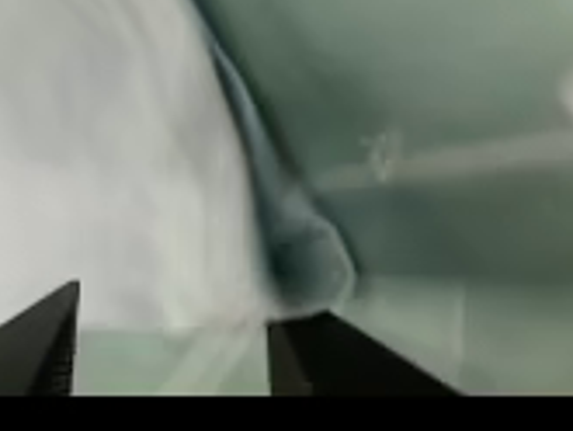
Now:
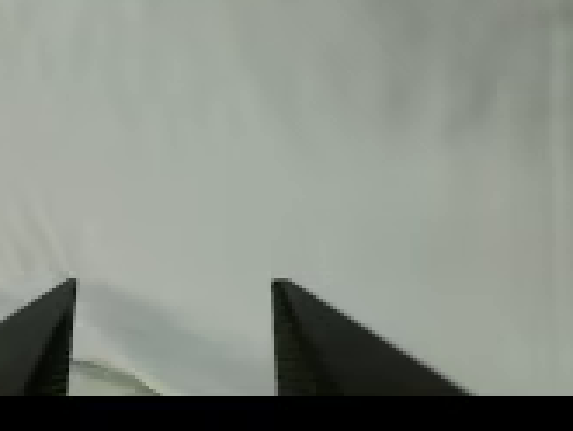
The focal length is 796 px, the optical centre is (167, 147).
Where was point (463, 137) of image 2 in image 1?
[42, 152]
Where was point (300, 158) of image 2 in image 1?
out of view
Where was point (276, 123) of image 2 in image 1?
out of view
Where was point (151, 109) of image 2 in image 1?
out of view
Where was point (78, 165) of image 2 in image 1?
out of view
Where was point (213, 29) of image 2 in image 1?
out of view
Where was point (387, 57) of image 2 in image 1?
out of view
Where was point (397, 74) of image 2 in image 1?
out of view
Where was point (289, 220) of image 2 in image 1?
out of view
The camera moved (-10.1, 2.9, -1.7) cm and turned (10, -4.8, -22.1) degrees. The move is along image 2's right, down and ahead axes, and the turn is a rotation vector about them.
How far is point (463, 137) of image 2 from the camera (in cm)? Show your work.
Same point in image 1: (42, 152)
Lens distortion: small
Corrected for the turn = (42, 152) rotated by (-10, 4.8, 22.1) degrees = (88, 253)
Disparity in x = 88 − 463 = -375 px
Pixels from centre = 88 − 167 = -79 px
Depth = (focal length × move right − pixels from centre × move ahead) ÷ disparity = (796 × (-10.1) − (-79) × (-1.7)) ÷ (-375) = (-8039.6 − 134.3) ÷ (-375) = -8173.9 ÷ (-375) = 21.8 cm
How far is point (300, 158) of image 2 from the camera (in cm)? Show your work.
Same point in image 1: out of view, so can't triangulate
Estimated depth ≈ 26.0 cm
